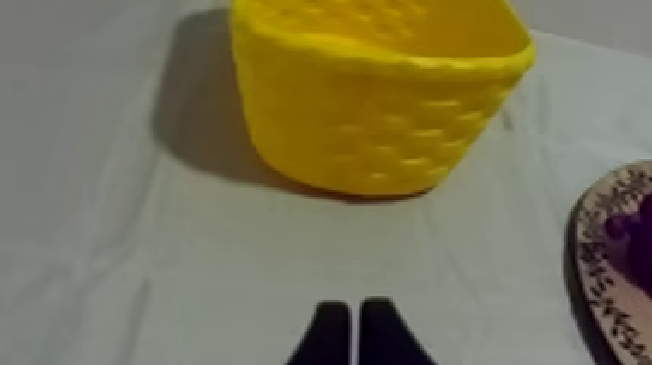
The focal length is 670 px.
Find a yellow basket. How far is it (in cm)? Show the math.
Position in the image: (352, 103)
Edge pixels: (233, 38), (518, 82)
Span in the image = √((518 - 233)² + (82 - 38)²) = 288 px
Physical span ≈ 17.2 cm
Distance from the camera = focal length · physical span / span in the image = 670 · 17.2 / 288 = 40.0 cm
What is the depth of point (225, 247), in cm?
38.3
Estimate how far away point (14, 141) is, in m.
0.415
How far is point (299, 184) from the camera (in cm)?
43.7
